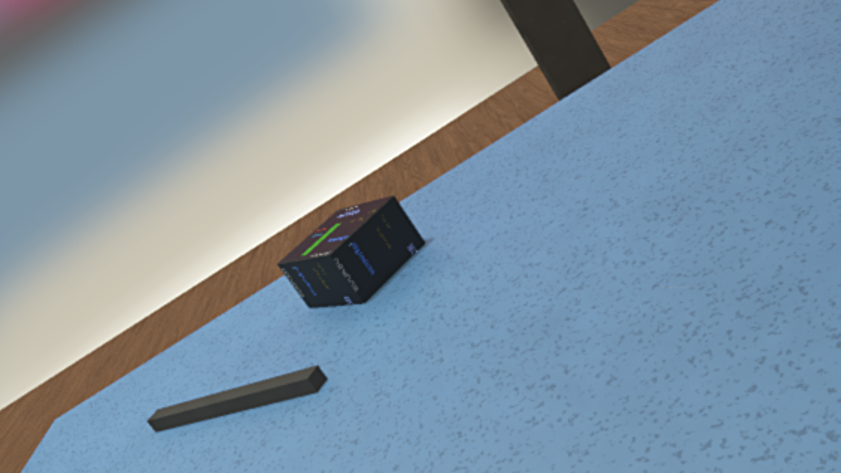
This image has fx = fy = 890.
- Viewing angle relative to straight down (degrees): 73
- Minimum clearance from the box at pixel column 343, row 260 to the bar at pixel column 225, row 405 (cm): 9.0
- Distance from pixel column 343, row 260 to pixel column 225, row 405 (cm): 13.0
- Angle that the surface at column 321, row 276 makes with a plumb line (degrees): 0
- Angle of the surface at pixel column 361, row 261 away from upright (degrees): 0
